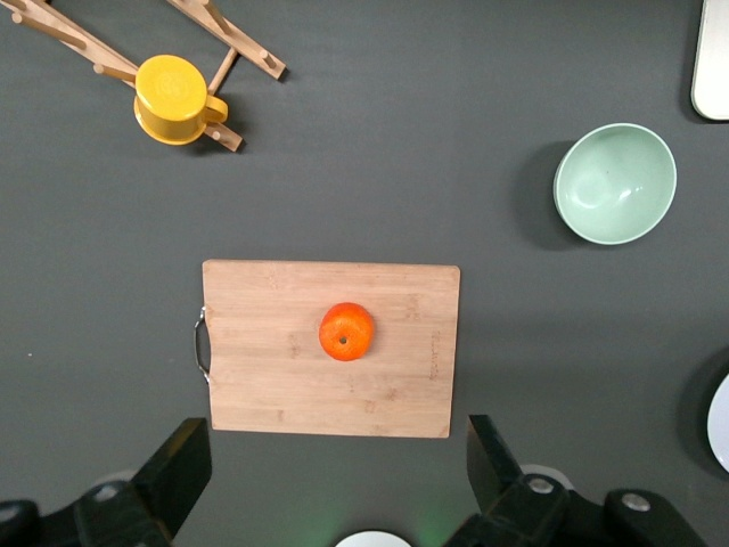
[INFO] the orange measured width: 6.7 cm.
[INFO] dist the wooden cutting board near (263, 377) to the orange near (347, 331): 15.8 cm.
